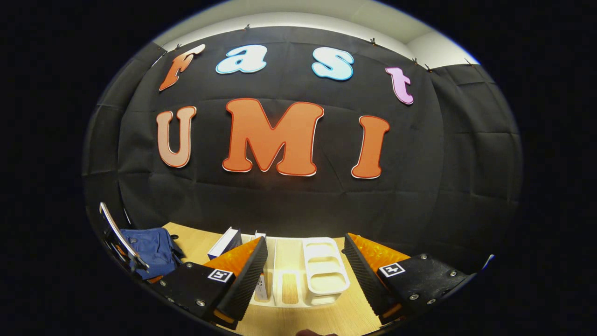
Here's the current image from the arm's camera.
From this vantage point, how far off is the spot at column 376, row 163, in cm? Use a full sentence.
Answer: From the lens, the spot at column 376, row 163 is about 55.3 centimetres away.
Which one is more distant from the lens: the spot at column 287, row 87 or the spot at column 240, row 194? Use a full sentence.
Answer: From the camera's viewpoint, the farther of the spot at column 287, row 87 and the spot at column 240, row 194 is the spot at column 240, row 194.
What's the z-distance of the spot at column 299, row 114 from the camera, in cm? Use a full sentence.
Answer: The distance between the lens and the spot at column 299, row 114 is 48.2 centimetres.
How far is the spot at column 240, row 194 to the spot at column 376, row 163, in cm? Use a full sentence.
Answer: The estimated distance from the spot at column 376, row 163 to the spot at column 240, row 194 is 55.9 centimetres.
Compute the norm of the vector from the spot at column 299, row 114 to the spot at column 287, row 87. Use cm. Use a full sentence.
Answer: Measured in 3D, the distance from the spot at column 299, row 114 to the spot at column 287, row 87 is 13.5 centimetres.
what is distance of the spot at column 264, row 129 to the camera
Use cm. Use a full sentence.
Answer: In camera coordinates, the spot at column 264, row 129 has a depth of 48.6 centimetres.
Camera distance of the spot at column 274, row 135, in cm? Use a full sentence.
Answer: The spot at column 274, row 135 lies at roughly 49.3 centimetres from the camera.
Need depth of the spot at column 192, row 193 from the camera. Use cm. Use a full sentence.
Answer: Looking through the camera, the spot at column 192, row 193 is about 54.7 centimetres away.
